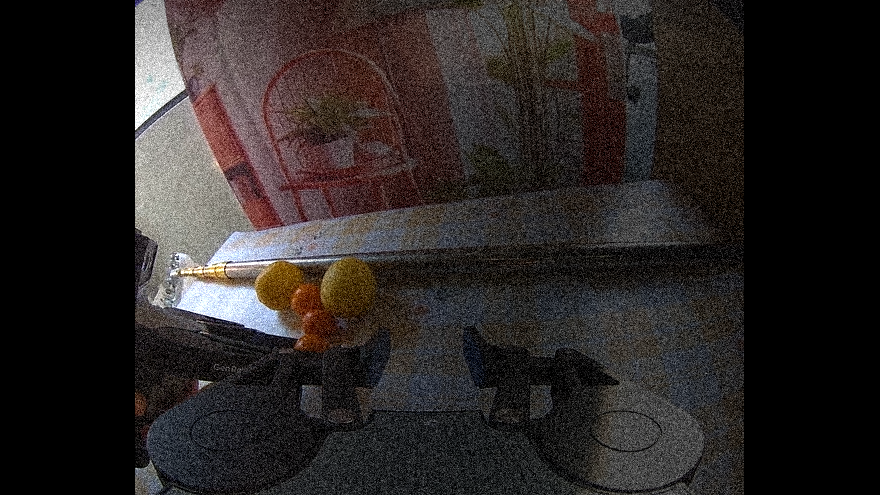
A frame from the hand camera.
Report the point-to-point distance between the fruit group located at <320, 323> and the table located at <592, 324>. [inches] 9.6 inches.
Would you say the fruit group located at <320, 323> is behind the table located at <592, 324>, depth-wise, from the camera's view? Yes.
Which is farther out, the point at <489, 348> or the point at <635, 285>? The point at <635, 285>.
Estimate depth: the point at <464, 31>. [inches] 16.1 inches.
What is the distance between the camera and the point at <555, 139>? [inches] 20.4 inches.
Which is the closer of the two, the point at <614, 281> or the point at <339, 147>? The point at <614, 281>.
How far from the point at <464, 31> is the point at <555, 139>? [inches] 11.6 inches.
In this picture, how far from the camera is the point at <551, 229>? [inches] 12.1 inches.
